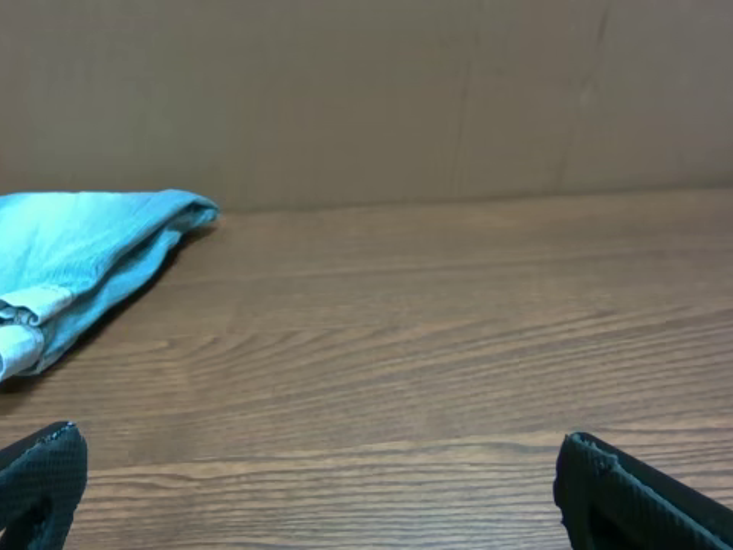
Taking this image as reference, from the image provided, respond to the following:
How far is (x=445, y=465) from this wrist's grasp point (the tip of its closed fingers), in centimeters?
22.6

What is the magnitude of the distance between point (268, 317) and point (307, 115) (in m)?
0.257

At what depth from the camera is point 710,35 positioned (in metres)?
0.589

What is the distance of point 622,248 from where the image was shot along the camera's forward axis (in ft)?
1.791

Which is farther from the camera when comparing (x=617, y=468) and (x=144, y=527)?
(x=144, y=527)

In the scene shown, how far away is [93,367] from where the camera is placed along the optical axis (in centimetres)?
35.6

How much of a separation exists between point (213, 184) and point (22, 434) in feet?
1.182

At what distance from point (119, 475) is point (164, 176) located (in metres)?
0.389

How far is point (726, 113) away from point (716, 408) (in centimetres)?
46.8

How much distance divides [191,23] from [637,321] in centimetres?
50.1

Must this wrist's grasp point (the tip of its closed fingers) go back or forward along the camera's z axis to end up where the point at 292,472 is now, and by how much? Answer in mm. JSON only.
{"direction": "forward", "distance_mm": 194}

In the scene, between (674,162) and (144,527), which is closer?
(144,527)

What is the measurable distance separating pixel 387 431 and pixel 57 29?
49.7 cm

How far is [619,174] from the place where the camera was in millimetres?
673

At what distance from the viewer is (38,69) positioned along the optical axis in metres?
0.485

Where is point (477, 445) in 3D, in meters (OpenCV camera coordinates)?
(0.068, 0.106, 0.313)

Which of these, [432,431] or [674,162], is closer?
[432,431]

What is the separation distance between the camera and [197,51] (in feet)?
1.645

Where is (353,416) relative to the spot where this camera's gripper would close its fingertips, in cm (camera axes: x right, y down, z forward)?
(0.0, 5.9, 23.4)

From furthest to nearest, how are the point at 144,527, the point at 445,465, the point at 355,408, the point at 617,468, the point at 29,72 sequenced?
the point at 29,72, the point at 355,408, the point at 445,465, the point at 144,527, the point at 617,468

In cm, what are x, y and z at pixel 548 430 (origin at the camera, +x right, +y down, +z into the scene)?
(11.6, 9.9, 32.6)

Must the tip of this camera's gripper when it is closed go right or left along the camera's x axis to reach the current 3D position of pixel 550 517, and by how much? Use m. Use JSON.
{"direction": "right", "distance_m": 0.107}

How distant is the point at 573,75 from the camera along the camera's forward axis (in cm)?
58.5

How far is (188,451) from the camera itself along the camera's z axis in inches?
11.68

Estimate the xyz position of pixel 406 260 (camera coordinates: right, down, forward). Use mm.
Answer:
(40, -15, 513)

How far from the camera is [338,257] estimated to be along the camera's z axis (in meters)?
0.512

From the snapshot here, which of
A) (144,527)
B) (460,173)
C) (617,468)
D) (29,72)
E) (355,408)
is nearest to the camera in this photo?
(617,468)
